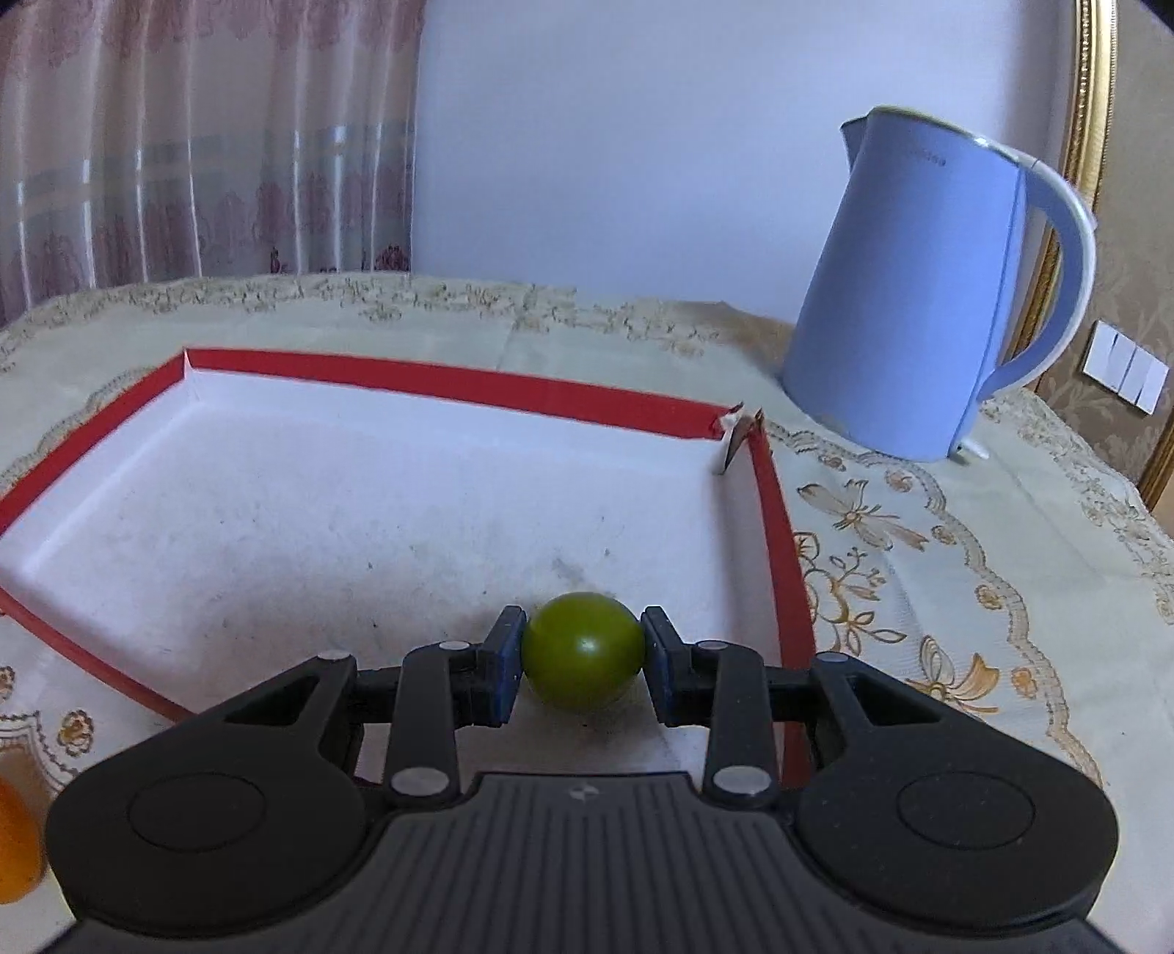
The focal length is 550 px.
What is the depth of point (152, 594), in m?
0.16
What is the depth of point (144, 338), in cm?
33.2
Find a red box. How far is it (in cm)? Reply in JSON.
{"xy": [470, 381], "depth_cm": 24.8}
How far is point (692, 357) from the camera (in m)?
0.39
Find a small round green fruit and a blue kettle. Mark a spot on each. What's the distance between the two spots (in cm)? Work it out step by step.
Small round green fruit: pixel (580, 639), depth: about 12.0 cm
Blue kettle: pixel (932, 315), depth: about 27.6 cm
Gap across the image: about 25.8 cm
Depth gap = 27.6 - 12.0 = 15.6 cm
Distance = sqrt(gap across the image^2 + depth gap^2) = sqrt(25.8^2 + 15.6^2) = 30.1 cm
